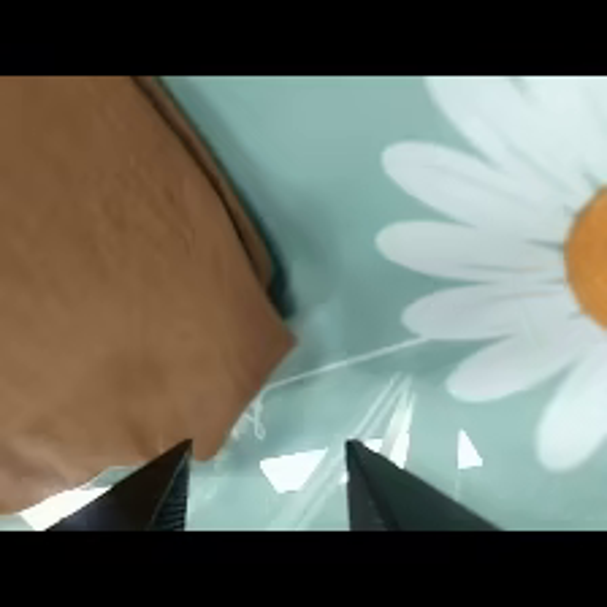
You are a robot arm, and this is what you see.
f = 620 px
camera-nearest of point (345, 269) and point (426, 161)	Point (426, 161).
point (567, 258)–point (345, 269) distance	2.2 inches.
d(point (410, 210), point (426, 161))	0.5 inches.
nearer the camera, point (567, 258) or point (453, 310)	Point (567, 258).
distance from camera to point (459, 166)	5.4 inches.
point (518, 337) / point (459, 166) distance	1.8 inches.
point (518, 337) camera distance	6.1 inches.
